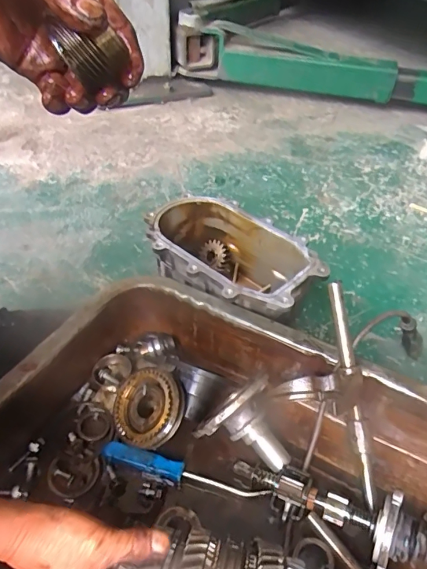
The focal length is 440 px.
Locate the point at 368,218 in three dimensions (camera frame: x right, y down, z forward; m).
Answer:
(0.311, -0.132, 0.880)

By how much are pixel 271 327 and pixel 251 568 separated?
0.254 metres

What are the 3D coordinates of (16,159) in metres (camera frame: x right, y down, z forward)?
(-0.462, -0.294, 1.025)

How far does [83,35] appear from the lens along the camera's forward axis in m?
0.239

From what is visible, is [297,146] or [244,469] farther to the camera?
[297,146]

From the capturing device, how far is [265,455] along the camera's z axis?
49.2 centimetres

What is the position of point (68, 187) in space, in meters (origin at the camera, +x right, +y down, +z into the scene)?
(-0.313, -0.209, 0.944)

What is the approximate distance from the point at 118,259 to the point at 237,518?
0.465 metres

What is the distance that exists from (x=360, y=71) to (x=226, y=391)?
40.47 inches

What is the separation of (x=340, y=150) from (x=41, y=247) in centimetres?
74.5

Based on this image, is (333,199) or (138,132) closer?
(333,199)

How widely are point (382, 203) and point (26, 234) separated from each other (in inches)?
28.29

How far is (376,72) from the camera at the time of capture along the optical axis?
1166 mm

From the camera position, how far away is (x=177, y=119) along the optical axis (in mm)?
1251

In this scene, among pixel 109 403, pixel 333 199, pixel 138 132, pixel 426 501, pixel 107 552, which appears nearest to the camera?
pixel 107 552

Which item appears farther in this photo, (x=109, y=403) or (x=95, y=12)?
(x=109, y=403)

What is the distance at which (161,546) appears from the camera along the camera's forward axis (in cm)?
35.7

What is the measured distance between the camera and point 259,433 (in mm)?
492

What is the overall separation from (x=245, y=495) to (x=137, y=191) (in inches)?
26.02

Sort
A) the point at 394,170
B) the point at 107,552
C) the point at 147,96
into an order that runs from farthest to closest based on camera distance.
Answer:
the point at 147,96, the point at 394,170, the point at 107,552

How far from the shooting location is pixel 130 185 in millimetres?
958

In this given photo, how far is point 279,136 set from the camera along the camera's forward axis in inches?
45.41

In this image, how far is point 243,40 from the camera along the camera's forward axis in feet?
4.031
